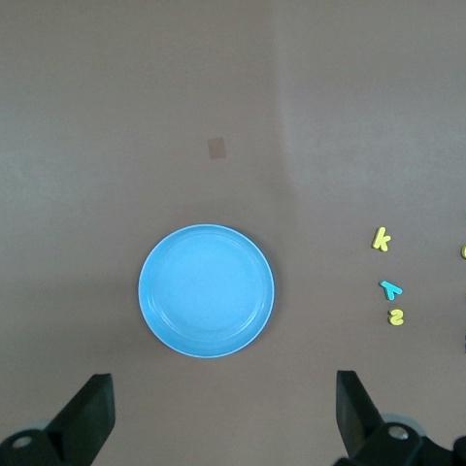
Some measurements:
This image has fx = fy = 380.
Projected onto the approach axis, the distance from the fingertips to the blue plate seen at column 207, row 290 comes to 400 mm.
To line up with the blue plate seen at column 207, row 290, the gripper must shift left.
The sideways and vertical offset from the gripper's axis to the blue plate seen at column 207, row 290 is 56 mm left and 54 mm down.
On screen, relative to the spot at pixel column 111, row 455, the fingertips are higher.
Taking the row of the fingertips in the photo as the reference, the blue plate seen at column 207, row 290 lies above it.
